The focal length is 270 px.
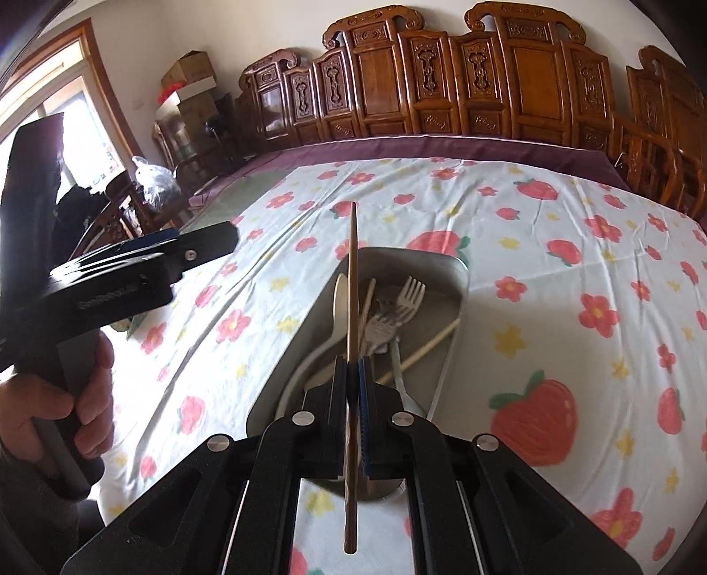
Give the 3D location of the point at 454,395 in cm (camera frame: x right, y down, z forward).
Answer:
(8.4, 7.9, 20.1)

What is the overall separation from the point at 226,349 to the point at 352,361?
242mm

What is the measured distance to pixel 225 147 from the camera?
140.9 cm

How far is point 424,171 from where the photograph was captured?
0.481 meters

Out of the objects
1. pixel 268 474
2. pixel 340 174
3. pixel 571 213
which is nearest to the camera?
pixel 268 474

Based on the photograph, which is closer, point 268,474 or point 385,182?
point 268,474

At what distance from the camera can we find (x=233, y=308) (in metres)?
0.351

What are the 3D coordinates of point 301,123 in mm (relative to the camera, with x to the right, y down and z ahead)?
(-283, -984, 1283)

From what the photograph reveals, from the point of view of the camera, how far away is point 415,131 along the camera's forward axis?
1033 mm

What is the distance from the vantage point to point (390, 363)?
0.737 ft

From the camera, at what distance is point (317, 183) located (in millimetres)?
569

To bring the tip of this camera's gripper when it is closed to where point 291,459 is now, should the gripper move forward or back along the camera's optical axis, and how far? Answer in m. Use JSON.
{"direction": "back", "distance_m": 0.067}

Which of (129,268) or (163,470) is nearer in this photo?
(129,268)

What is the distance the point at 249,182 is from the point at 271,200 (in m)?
0.252

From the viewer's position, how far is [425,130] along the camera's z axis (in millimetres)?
1009

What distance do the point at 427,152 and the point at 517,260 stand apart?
28.50 inches

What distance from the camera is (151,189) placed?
132.0 centimetres

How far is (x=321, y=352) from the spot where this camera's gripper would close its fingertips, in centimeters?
10.7

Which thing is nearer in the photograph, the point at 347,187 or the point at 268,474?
the point at 268,474

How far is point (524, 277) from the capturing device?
0.839 ft

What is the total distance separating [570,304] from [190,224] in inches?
34.25

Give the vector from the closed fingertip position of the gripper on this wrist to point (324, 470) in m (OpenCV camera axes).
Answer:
(-0.009, 0.012, -0.064)

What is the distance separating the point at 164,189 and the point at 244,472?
189.2 centimetres

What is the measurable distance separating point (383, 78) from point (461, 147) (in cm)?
53.5

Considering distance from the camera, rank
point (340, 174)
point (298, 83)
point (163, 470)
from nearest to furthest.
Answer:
1. point (163, 470)
2. point (340, 174)
3. point (298, 83)

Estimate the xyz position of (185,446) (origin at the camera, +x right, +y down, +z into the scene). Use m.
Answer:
(-0.180, 0.160, 0.223)

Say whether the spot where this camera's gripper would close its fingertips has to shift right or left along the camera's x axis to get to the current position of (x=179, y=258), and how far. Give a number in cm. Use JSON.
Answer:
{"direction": "left", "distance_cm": 8.3}
